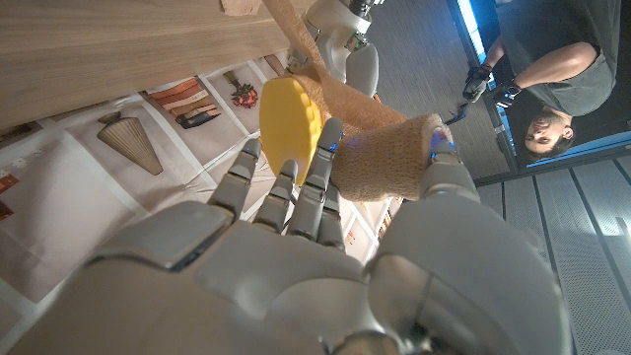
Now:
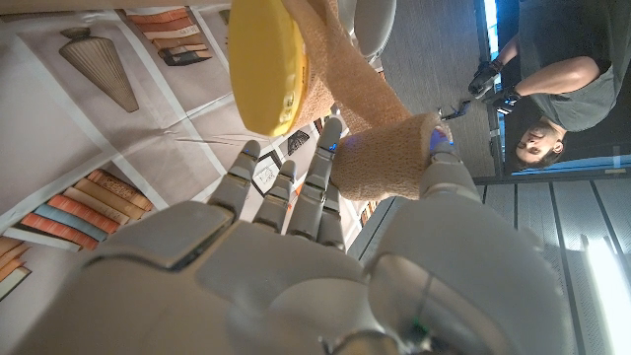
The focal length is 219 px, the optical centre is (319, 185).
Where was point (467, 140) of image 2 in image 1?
[473, 141]
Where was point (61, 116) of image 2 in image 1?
[101, 189]
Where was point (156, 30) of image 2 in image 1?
[172, 101]
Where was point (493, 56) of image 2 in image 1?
[480, 61]
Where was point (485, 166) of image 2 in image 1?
[497, 162]
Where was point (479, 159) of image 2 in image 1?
[489, 157]
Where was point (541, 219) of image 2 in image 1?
[569, 207]
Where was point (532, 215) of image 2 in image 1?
[559, 205]
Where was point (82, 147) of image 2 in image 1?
[118, 213]
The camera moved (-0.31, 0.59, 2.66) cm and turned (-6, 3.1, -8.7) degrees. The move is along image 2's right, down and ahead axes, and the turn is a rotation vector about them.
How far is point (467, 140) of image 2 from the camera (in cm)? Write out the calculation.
Same point in image 1: (473, 141)
Lens distortion: small
With the camera's turn undone = (473, 141) rotated by (6, -3.1, 8.7) degrees = (465, 142)
Parallax in x = 465 − 467 = -2 px, too small to triangulate
Depth by eye ≈ 182.0 cm
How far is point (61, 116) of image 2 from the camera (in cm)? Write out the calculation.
Same point in image 1: (101, 189)
Lens distortion: small
With the camera's turn undone = (101, 189) rotated by (6, -3.1, 8.7) degrees = (77, 129)
Parallax in x = 77 − 61 = 16 px
Pixels from centre = 77 − 319 = -242 px
Depth = (focal length × move right − pixels from centre × move ahead) / parallax = (219 × (-0.31) − (-242) × 2.66) / 16 = (-67.89 − (-643.72)) / 16 = 575.83 / 16 = 36.0 cm
